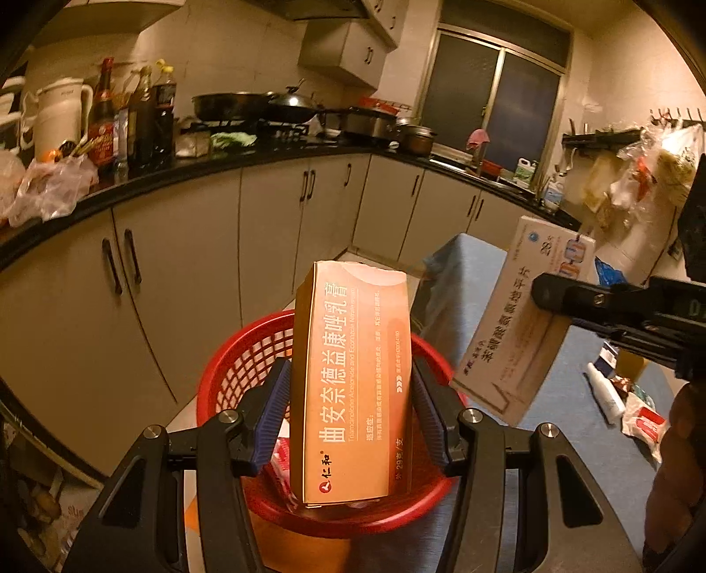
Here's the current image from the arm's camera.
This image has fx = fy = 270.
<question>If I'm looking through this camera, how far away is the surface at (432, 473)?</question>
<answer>Roughly 15.3 cm</answer>
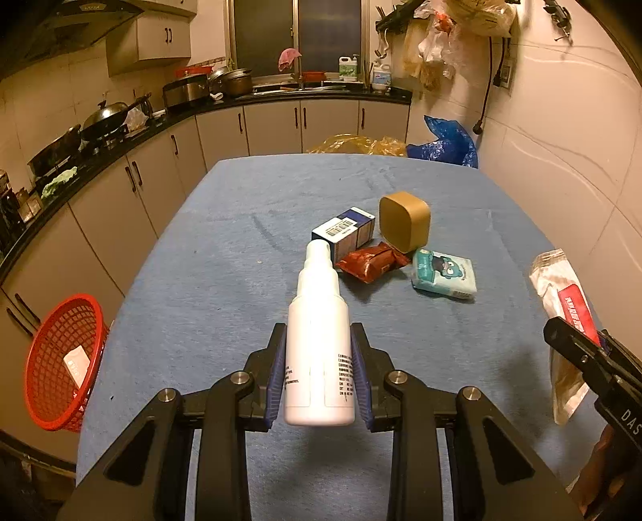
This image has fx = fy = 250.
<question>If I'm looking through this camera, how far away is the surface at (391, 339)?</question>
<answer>Roughly 21.3 cm</answer>
